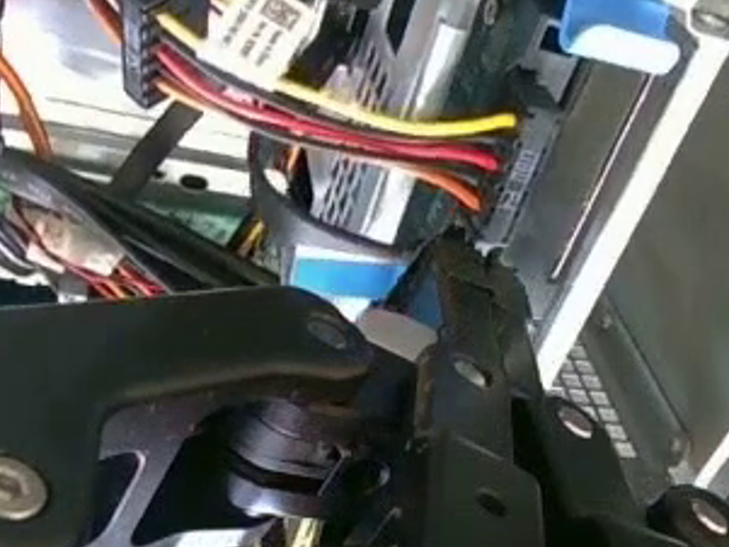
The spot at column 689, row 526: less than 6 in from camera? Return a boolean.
True
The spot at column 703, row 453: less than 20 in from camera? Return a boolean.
True
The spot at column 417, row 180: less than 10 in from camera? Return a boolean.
True
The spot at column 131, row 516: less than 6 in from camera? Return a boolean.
True
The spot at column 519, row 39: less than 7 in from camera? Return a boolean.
True
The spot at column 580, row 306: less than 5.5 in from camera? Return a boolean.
False
